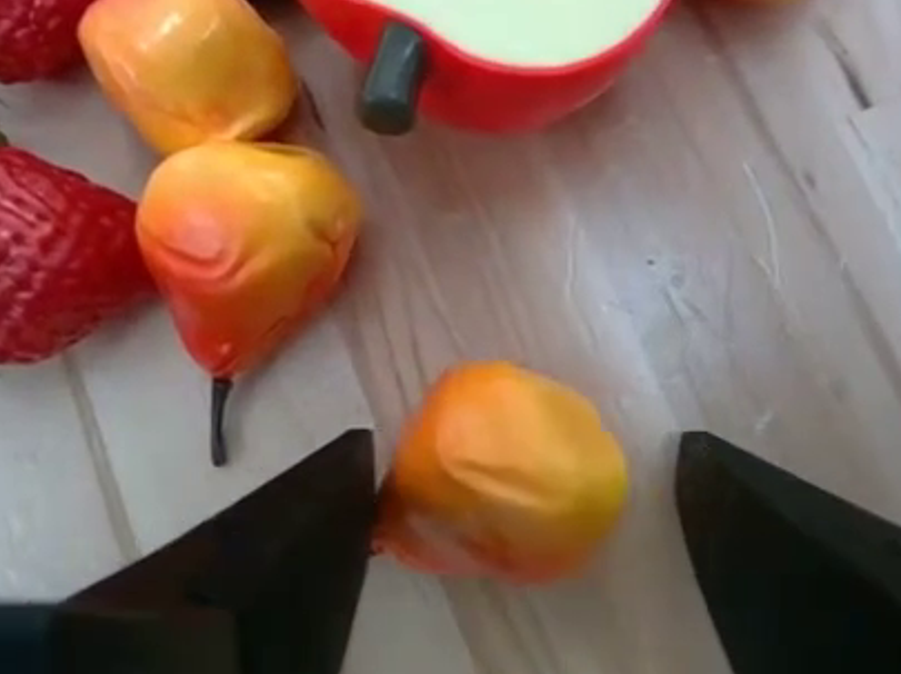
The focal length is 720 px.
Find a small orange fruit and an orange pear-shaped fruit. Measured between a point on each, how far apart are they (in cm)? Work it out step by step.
Small orange fruit: pixel (503, 474), depth ≈ 8.8 cm
Orange pear-shaped fruit: pixel (248, 245), depth ≈ 9.5 cm
Offset in the image plane ≈ 4.4 cm
Depth offset = 9.5 - 8.8 = 0.7 cm
Total distance = √(offset in the image plane² + depth offset²) = √(4.4² + 0.7²) = 4.5 cm
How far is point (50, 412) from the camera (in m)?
0.12
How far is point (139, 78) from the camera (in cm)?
10.2
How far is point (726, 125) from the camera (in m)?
0.12
